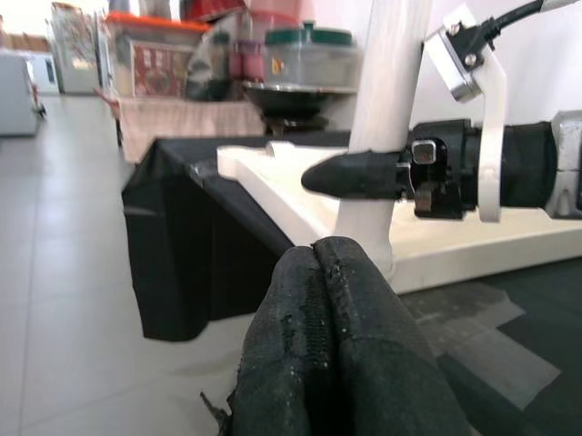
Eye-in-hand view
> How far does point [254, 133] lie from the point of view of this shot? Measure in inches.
57.4 in or so.
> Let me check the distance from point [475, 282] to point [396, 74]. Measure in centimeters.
I'd say 20.5 cm.
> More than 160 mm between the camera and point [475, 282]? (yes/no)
yes
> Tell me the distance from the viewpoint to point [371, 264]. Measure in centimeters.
The camera is 8.0 cm from point [371, 264].
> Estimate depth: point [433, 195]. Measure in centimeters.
About 22.0 cm.
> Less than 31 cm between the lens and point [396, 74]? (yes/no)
yes
